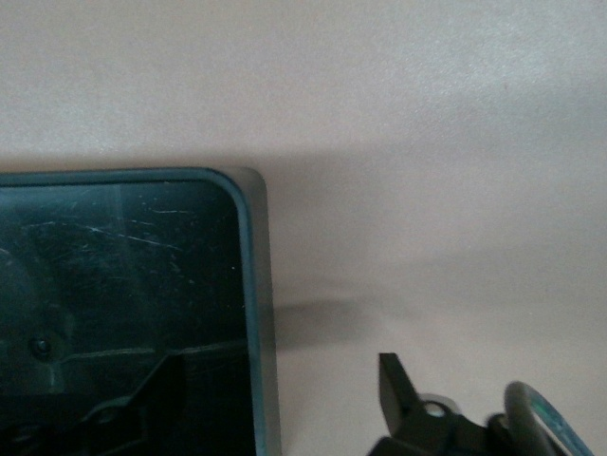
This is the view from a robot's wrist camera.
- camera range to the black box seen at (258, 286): 6.4 in
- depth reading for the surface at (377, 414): 9.4 in
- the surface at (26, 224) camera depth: 7.2 in
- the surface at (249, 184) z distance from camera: 6.7 in
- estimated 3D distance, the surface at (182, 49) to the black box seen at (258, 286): 5.0 in
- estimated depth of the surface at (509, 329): 8.7 in
